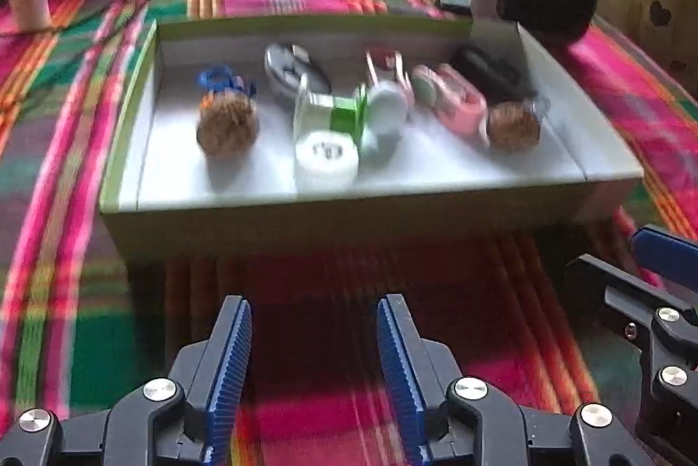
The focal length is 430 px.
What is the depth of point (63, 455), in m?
0.060
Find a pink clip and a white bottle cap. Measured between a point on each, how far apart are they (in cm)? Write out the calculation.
Pink clip: at (445, 91), depth: about 22.0 cm
White bottle cap: at (326, 157), depth: about 17.8 cm
Gap across the image: about 7.8 cm
Depth gap = 22.0 - 17.8 = 4.2 cm
Straight-line distance = sqrt(gap across the image^2 + depth gap^2) = sqrt(7.8^2 + 4.2^2) = 8.9 cm
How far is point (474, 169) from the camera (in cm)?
20.7
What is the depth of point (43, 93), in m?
0.236
